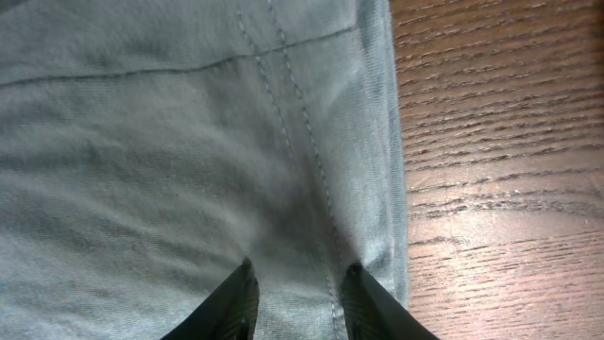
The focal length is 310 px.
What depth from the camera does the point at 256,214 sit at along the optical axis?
0.291 feet

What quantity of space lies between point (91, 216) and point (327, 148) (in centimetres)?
7.4

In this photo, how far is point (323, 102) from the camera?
7.5cm

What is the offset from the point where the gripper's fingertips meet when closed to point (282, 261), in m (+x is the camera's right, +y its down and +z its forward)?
(-0.005, -0.007, 0.000)

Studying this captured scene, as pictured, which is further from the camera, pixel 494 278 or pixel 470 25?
pixel 494 278

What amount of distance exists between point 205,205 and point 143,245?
0.085 ft

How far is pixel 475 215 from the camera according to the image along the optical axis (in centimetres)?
8.8

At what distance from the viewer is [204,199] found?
0.287 ft

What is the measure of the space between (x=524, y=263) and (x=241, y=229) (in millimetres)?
89

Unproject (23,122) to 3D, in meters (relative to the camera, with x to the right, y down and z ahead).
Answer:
(-0.074, -0.013, 0.081)

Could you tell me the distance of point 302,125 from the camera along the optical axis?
0.255 feet

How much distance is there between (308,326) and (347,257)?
0.03m

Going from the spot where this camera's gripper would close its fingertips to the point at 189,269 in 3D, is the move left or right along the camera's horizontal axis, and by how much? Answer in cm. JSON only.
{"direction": "left", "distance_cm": 3.5}

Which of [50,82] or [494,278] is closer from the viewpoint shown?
[50,82]

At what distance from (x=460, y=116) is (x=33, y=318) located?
0.514 ft

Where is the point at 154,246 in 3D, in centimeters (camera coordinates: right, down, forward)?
(-4.5, 2.4, 9.5)

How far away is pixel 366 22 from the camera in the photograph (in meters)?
0.07

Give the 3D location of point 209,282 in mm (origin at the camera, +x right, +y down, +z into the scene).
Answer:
(-30, 37, 100)

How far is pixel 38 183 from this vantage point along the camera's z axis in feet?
0.29

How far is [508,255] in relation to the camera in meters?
0.09

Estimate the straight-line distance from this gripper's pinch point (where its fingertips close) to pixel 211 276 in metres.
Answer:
0.03

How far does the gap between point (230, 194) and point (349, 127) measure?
38 millimetres

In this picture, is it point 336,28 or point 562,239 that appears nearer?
point 336,28

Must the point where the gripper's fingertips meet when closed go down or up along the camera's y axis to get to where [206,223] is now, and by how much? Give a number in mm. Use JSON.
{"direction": "up", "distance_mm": 19}

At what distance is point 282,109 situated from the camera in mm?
76
